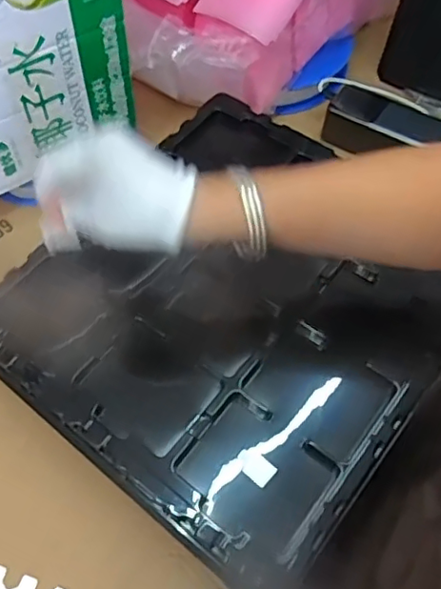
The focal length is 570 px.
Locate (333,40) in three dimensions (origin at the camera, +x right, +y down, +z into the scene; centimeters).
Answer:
(14.1, -31.9, 73.5)

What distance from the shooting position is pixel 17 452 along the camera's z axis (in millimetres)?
473

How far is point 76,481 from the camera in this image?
1.522 ft

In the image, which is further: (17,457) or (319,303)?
(319,303)

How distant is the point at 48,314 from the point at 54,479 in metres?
0.139

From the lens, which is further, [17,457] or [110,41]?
[110,41]

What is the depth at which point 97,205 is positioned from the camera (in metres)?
0.387

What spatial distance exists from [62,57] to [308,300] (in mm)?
321

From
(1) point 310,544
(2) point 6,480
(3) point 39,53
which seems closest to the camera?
(1) point 310,544

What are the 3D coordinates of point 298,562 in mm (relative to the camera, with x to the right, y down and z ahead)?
(51, 178, 386)

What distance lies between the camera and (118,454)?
42.3 cm

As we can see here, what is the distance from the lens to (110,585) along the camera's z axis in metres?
0.432

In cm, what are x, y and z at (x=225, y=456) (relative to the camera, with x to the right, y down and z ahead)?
(0.3, 12.3, 43.7)

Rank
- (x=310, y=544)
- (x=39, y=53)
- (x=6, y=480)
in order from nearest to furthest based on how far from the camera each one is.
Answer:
(x=310, y=544) → (x=6, y=480) → (x=39, y=53)

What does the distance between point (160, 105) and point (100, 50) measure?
190 millimetres

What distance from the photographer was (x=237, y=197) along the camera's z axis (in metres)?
0.399

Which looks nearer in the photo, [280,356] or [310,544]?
[310,544]

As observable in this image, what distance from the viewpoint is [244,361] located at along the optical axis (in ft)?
1.545

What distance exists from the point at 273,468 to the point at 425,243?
19.5 centimetres

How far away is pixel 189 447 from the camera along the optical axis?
1.422ft

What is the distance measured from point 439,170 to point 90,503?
0.358 metres

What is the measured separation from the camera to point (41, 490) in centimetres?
45.6

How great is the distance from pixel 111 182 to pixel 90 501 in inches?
10.08
